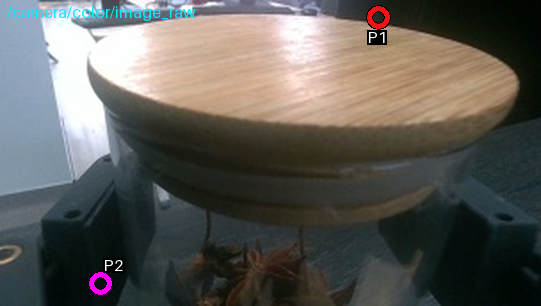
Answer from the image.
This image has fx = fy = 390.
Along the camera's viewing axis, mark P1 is 132.0cm out.
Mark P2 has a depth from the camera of 7.4cm.
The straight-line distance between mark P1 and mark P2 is 139.2cm.
